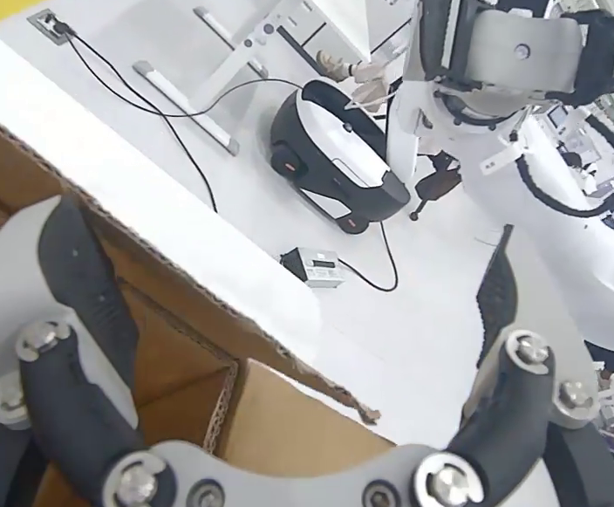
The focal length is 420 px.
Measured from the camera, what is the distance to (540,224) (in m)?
0.401

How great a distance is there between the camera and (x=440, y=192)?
2.663 metres

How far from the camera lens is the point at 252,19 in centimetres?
235.4

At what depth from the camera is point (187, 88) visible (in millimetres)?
1647

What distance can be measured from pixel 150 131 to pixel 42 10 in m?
0.557

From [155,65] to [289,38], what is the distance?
1.351 m

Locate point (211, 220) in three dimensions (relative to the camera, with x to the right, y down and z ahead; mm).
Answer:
(-118, -42, 515)

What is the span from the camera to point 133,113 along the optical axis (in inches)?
54.25

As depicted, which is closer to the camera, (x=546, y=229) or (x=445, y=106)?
(x=445, y=106)

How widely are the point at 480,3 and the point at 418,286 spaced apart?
7.424ft

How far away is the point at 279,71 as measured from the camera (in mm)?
2337

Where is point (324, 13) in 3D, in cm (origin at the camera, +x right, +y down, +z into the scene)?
(5.4, -72.6, 118.7)

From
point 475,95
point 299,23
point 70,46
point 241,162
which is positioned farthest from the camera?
point 299,23

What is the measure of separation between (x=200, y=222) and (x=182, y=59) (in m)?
1.533

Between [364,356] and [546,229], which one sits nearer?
[546,229]

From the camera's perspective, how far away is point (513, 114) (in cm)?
29.1

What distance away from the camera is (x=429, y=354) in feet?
7.026

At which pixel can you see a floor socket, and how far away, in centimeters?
[44,22], 127.3 centimeters
